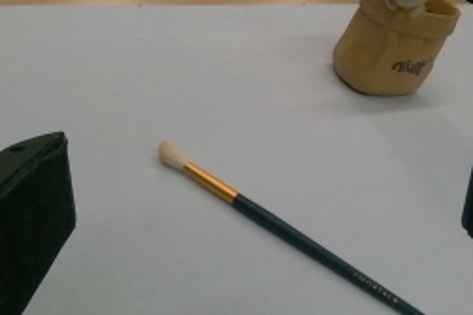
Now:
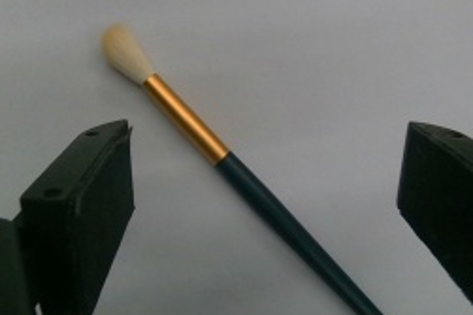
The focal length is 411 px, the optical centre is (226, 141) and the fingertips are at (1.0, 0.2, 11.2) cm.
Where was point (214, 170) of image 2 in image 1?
[231, 208]
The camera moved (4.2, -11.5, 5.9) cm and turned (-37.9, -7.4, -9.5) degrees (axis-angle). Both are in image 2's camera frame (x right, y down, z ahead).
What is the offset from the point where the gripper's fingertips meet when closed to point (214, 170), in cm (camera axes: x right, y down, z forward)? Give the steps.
In image 1: (231, 208)
Lens distortion: small
Without the rotation = (231, 208) rotated by (37.9, 7.4, 9.5) degrees = (303, -78)
Parallax in y = -78 − 170 = -248 px
Pixels from centre = -78 − 141 = -219 px
Depth = (focal length × move down − pixels from centre × move ahead) ÷ parallax = (411 × (-11.5) − (-219) × 5.9) ÷ (-248) = (-4726.5 − (-1292.1)) ÷ (-248) = -3434.4 ÷ (-248) = 13.8 cm
Right of the camera = (x − centre x) × depth ÷ focal length = (214 − 226) × 13.8 ÷ 411 = -0.4 cm
Down from the camera = (y − centre y) × depth ÷ focal length = (170 − 141) × 13.8 ÷ 411 = 1.0 cm
Offset = (right, down, depth) − fingertips = (-0.4, 1.0, 13.8) − (1.0, 0.2, 11.2) = (-1.4, 0.8, 2.6) cm
Between the fingers? no
